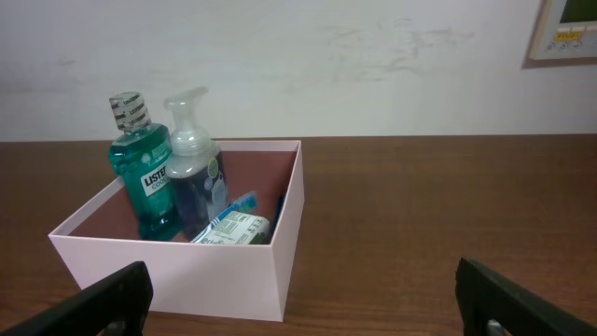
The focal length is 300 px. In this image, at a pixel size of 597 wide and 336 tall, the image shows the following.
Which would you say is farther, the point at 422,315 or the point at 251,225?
the point at 251,225

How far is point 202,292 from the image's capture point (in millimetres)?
258

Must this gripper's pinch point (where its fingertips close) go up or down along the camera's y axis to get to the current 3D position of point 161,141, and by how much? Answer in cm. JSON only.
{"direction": "up", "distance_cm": 6.3}

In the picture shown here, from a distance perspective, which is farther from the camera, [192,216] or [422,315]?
[192,216]

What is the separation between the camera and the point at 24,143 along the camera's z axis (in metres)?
0.702

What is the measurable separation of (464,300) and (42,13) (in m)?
0.796

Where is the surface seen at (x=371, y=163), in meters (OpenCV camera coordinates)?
(0.129, -0.005, 0.516)

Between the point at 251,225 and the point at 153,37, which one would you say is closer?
the point at 251,225

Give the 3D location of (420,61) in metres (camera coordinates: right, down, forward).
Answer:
(0.226, -0.192, 0.548)

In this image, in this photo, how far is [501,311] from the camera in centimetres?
7.3

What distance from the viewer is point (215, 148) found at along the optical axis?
356mm

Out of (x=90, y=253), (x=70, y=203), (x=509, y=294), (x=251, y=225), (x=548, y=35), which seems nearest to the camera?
(x=509, y=294)

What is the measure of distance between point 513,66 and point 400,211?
14.66 inches

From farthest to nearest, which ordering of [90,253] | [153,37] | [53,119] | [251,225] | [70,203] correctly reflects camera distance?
[53,119], [153,37], [70,203], [251,225], [90,253]

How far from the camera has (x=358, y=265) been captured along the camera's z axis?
322 mm

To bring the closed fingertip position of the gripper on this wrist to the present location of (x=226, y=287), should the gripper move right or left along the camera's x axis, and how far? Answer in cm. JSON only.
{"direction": "left", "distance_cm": 5.8}

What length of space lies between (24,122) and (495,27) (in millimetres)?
996

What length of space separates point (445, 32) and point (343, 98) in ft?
0.678

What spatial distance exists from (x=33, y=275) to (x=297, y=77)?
487mm

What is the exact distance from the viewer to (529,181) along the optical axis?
443mm

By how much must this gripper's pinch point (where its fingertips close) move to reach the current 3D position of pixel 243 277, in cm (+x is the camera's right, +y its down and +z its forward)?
(-4.1, 5.3, 14.6)

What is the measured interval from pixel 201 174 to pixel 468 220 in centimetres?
32.7

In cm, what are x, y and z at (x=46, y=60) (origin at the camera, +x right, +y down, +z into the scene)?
(-51.5, -22.0, 61.8)

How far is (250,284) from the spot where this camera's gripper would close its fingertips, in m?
0.165

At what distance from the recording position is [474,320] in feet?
0.277

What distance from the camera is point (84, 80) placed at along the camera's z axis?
631 millimetres

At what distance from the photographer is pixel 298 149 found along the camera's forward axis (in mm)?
366
